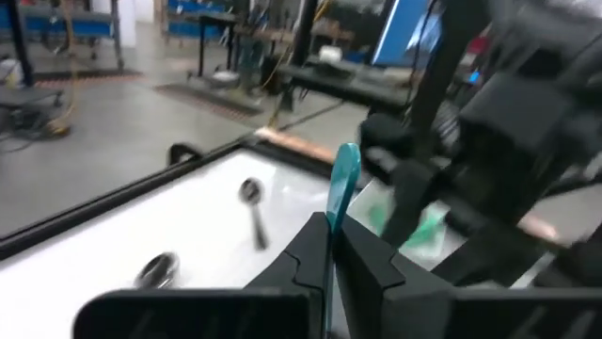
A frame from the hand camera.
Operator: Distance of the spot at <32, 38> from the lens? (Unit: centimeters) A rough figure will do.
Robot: 304 centimeters
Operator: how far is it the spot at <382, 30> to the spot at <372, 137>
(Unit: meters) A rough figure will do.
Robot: 0.65 meters
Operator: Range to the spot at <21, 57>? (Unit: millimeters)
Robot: 2870 millimeters
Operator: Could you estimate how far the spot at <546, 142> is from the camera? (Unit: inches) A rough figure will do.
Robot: 6 inches
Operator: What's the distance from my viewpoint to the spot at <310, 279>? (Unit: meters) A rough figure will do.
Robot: 0.06 meters
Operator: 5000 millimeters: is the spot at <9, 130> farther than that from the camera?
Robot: no
